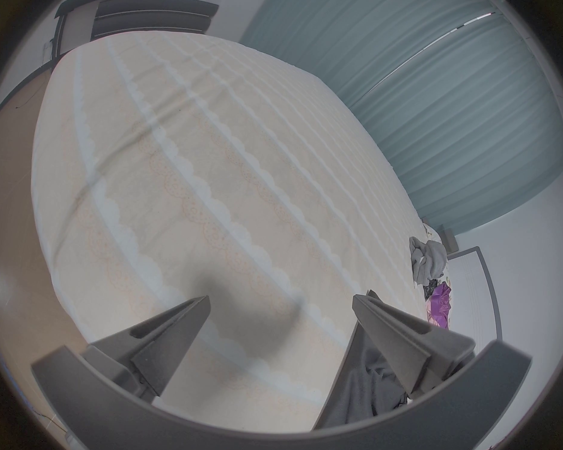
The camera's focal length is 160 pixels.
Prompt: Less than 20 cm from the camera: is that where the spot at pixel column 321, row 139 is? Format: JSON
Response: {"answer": false}

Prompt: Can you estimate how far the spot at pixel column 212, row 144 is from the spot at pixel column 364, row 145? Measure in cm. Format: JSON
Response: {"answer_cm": 70.5}

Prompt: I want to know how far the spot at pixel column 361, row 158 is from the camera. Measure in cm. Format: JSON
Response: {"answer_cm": 47.4}

